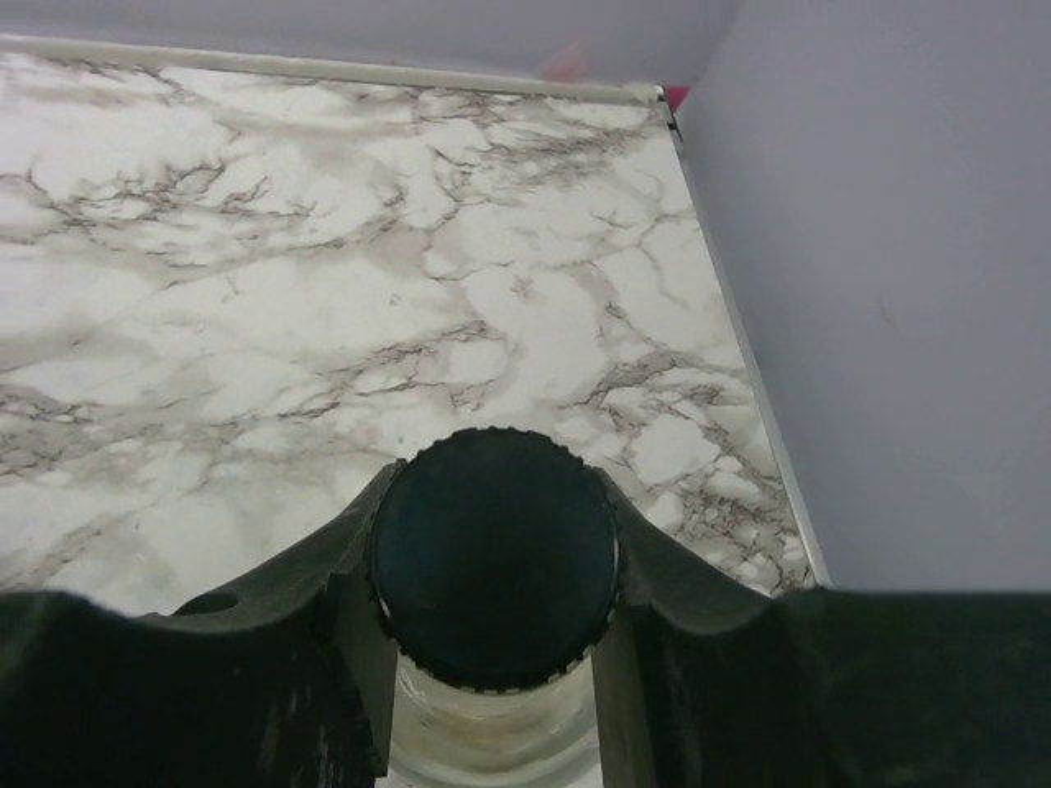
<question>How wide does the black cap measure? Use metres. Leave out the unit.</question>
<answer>0.03</answer>
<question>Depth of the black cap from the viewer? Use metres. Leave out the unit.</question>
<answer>0.09</answer>
